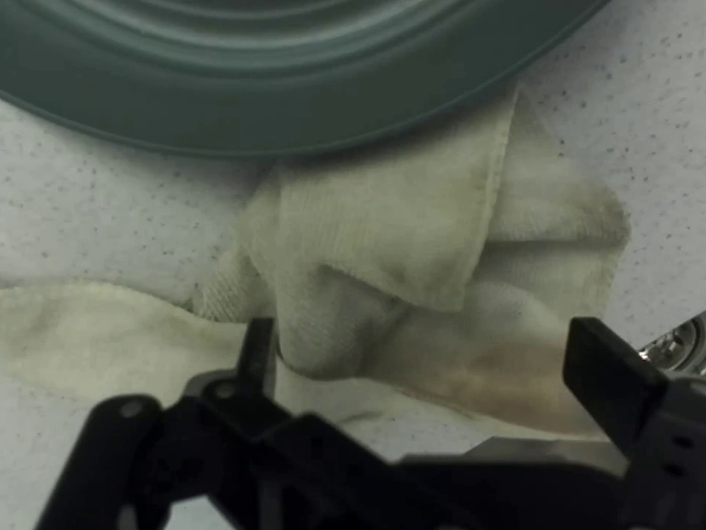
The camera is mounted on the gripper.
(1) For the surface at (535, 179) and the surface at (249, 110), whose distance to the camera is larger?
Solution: surface at (535, 179)
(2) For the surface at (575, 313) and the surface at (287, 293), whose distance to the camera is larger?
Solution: surface at (575, 313)
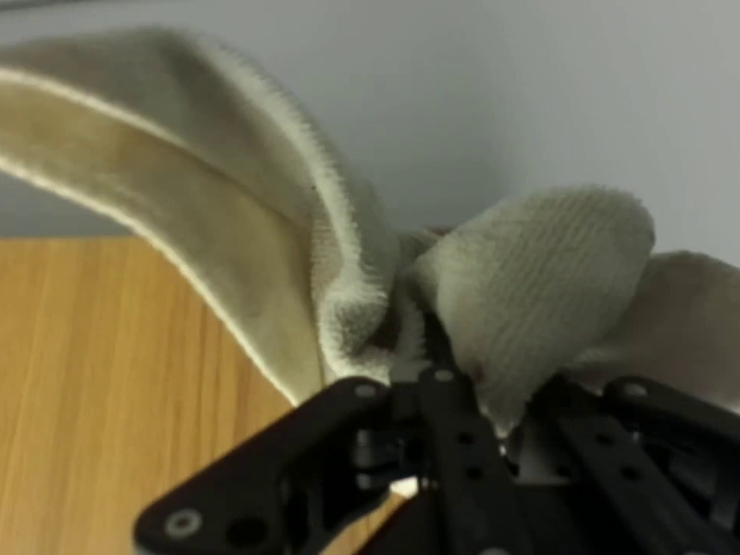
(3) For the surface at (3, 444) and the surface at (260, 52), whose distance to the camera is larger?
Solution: surface at (260, 52)
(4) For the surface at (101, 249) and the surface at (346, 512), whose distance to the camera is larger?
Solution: surface at (101, 249)
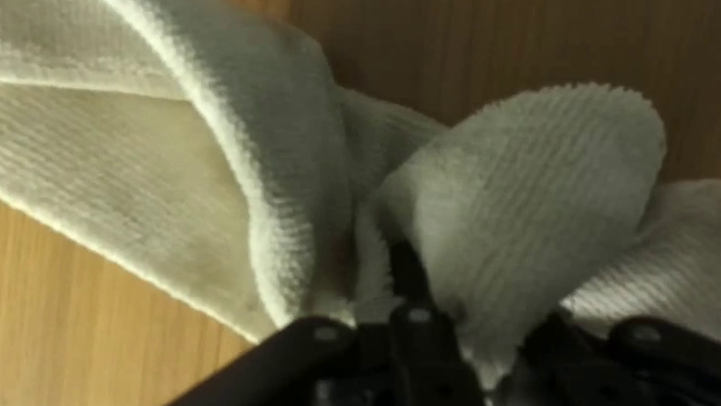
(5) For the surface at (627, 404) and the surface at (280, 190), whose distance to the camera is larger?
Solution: surface at (280, 190)
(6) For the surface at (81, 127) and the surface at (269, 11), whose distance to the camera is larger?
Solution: surface at (269, 11)
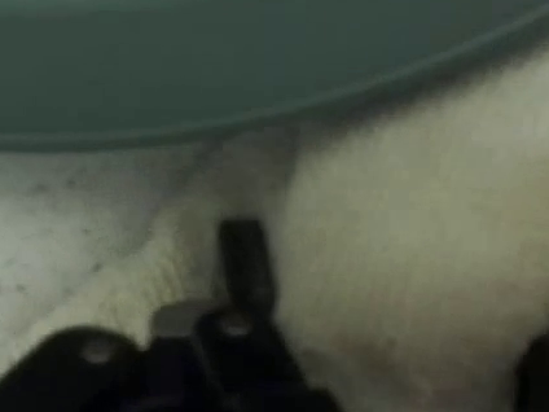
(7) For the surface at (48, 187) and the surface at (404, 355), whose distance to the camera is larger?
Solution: surface at (48, 187)
